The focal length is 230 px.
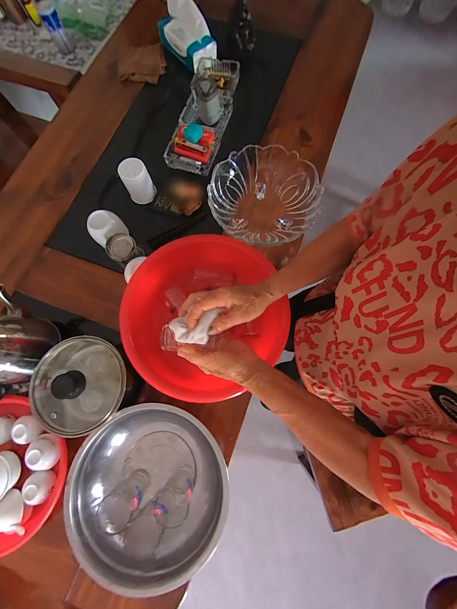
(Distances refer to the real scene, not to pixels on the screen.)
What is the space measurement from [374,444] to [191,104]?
0.850 meters

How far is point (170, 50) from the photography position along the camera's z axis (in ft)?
2.155

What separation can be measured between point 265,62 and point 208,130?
1.374ft

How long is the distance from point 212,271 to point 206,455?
0.362 m

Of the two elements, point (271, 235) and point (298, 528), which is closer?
point (271, 235)

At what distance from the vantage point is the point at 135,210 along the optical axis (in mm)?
553

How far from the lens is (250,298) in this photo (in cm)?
33.2

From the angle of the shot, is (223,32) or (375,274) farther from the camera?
(223,32)

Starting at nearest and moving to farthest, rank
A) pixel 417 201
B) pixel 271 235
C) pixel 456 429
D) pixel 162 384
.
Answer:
pixel 456 429 < pixel 417 201 < pixel 162 384 < pixel 271 235

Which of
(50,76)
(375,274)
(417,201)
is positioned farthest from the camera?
(50,76)

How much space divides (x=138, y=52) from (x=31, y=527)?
1161mm

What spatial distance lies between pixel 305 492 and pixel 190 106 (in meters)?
1.570

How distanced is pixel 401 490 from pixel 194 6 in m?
1.111

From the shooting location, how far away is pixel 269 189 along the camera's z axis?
0.536 m

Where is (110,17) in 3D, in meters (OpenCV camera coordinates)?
(-0.479, -1.161, 0.906)

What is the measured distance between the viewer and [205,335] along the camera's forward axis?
326mm

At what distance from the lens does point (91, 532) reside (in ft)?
1.213

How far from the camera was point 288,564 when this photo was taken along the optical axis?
989mm

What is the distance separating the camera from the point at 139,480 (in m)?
0.426

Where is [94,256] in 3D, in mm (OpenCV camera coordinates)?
(-315, -113, 529)

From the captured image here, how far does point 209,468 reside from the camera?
42.6 cm

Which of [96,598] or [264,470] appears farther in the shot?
[264,470]

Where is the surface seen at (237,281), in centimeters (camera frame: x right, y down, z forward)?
(1.8, -5.0, 48.8)
